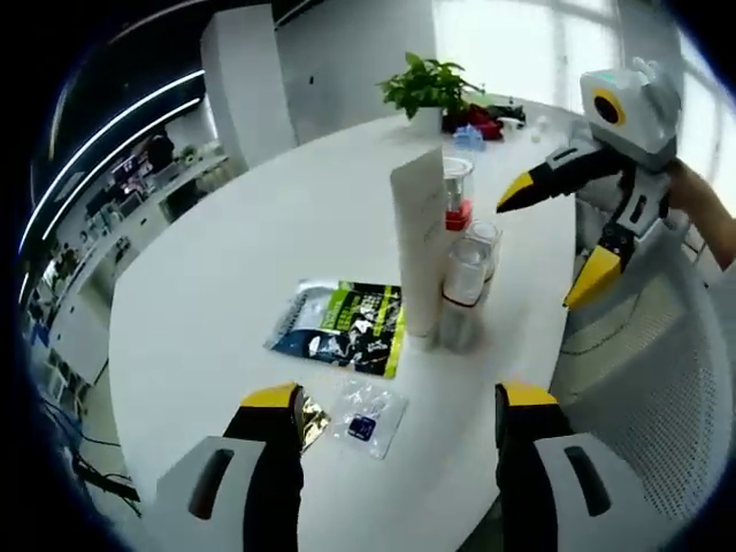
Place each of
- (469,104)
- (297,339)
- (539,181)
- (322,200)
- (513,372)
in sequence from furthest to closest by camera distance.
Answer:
1. (469,104)
2. (322,200)
3. (297,339)
4. (513,372)
5. (539,181)

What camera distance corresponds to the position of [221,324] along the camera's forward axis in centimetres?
29.1

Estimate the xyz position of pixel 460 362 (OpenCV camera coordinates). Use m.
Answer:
(0.070, 0.080, 0.231)

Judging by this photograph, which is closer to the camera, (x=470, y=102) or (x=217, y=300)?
(x=217, y=300)

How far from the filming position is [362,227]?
410 mm

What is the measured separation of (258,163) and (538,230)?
2.76m

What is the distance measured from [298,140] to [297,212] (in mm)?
3107

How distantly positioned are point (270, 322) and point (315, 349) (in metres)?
0.08

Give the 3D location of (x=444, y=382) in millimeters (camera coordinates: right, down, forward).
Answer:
(51, 95, 219)

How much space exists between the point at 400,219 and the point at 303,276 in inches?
10.07

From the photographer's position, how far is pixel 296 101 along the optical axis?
91.13 inches

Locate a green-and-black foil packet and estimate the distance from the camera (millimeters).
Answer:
(342, 328), 269 millimeters

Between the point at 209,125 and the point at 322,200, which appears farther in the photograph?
the point at 209,125

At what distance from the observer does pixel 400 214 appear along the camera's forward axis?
12.2 centimetres

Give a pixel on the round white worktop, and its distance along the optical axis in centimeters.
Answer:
[219,265], 39.1 centimeters

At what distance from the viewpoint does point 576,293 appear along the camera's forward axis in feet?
0.41

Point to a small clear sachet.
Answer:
[366, 420]

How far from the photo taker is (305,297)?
31.0 centimetres

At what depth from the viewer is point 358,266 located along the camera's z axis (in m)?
0.34

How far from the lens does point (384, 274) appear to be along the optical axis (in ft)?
1.07
